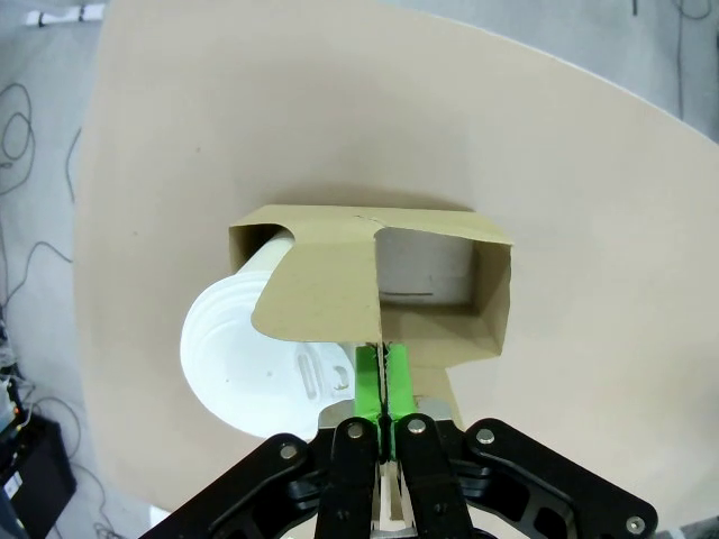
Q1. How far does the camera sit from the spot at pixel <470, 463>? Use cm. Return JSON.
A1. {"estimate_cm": 9.2}

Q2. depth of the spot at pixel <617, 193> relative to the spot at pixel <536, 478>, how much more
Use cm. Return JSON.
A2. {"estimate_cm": 24.9}

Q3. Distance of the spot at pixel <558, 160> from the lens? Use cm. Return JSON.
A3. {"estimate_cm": 32.2}

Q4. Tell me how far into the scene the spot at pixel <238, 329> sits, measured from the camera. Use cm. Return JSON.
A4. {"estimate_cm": 17.6}

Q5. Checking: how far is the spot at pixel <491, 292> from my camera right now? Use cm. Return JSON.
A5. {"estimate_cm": 32.5}

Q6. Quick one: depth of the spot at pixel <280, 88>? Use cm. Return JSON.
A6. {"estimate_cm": 30.7}

